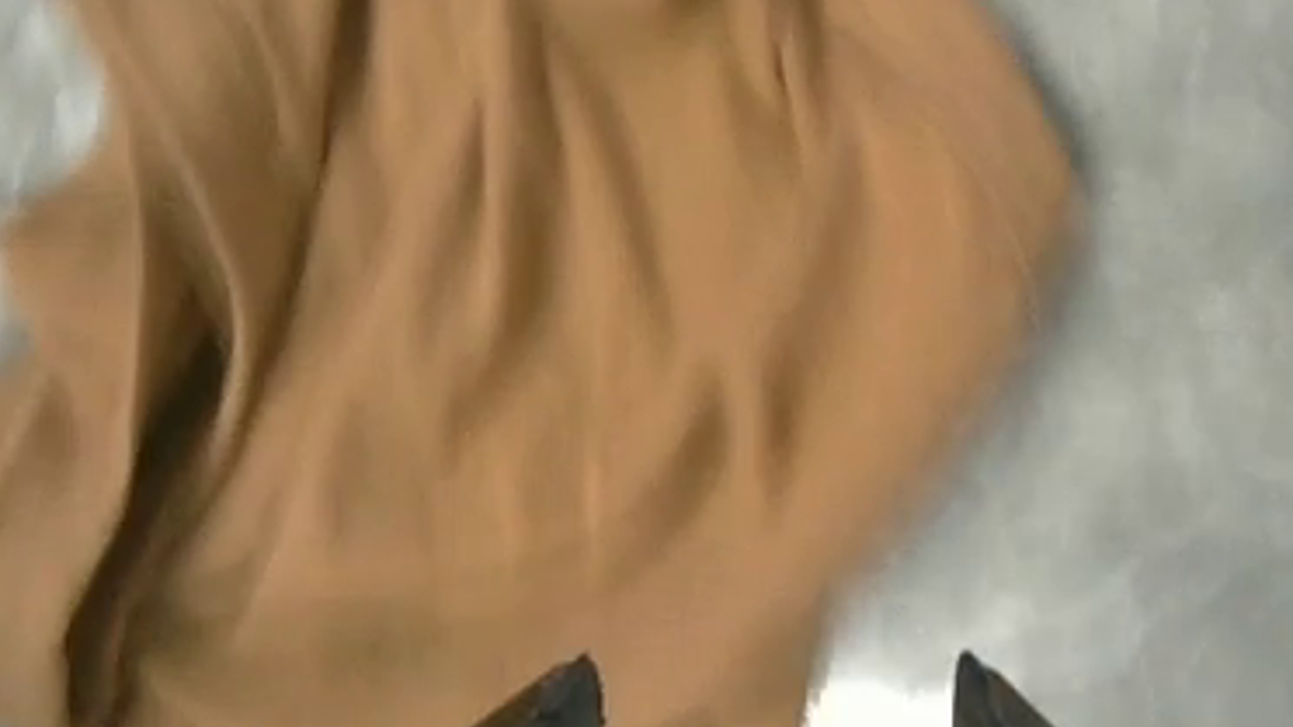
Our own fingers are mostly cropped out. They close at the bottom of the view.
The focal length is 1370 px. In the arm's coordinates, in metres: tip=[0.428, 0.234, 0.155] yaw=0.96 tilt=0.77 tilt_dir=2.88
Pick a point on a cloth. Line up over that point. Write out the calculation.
Cloth: pixel (550, 241)
Spot straight below the gripper: (1017, 519)
Error right in the picture ≈ -0.102 m
Error up in the picture ≈ 0.057 m
Picture right, in the arm's axes = (cos(yaw), sin(yaw)) = (cos(0.96), sin(0.96)) = (0.574, 0.819)
Picture up, in the arm's axes = (-sin(yaw), cos(yaw)) = (-0.819, 0.574)
Move = error right × picture right + error up × picture up = -0.102 × (0.574, 0.819) + 0.057 × (-0.819, 0.574) = (-0.105, -0.051) m
Target = tip + move = (0.428, 0.234) + (-0.105, -0.051) = (0.323, 0.183) m
Length of the move = √((-0.105)² + (-0.051)²) = 0.117 m
Lined up before the move (within 0.02 m)? 0.117 ≥ 0.02, so no
